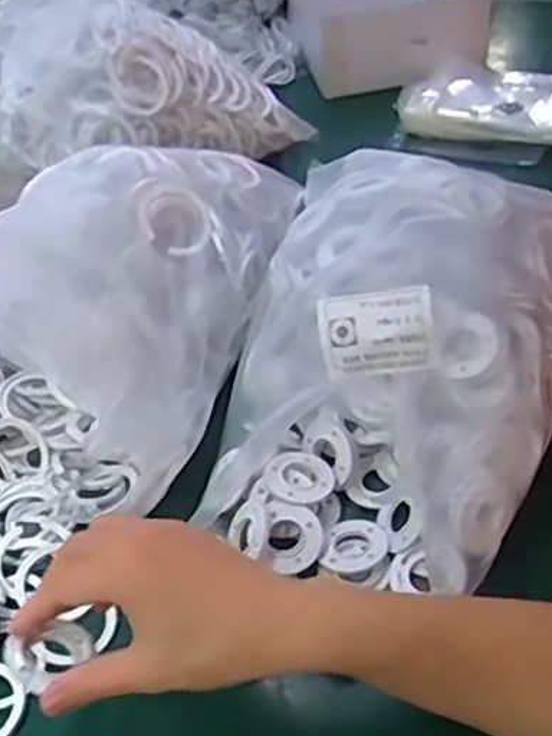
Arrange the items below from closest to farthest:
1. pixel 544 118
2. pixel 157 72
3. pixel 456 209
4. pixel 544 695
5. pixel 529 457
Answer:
pixel 544 695
pixel 529 457
pixel 456 209
pixel 157 72
pixel 544 118

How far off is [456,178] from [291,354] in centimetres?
16.5

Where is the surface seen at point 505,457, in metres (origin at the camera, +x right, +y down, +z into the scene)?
(0.133, 0.052, 0.463)

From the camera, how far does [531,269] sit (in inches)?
20.29

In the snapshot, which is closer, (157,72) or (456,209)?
(456,209)

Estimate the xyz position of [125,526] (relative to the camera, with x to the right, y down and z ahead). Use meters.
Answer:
(-0.073, 0.077, 0.396)

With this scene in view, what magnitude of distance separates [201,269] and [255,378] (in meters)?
0.087

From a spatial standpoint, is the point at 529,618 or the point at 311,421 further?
the point at 311,421

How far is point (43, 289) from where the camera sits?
1.613ft

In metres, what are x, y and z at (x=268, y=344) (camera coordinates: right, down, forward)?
(-0.005, -0.015, 0.544)

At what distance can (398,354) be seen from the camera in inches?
18.77

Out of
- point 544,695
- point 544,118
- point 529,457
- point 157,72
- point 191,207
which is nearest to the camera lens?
point 544,695

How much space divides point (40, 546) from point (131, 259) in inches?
7.68

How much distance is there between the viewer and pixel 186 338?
56.2 cm

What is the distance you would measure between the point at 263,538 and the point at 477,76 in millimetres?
632

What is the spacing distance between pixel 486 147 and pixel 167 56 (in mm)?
318

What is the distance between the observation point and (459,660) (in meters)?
0.374

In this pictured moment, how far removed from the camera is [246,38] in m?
1.031

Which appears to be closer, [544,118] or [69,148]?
[69,148]

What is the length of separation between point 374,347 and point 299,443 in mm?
102

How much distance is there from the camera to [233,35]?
1042 millimetres

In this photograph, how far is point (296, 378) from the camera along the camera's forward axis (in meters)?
0.522

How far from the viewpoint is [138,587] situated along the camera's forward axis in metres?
0.367
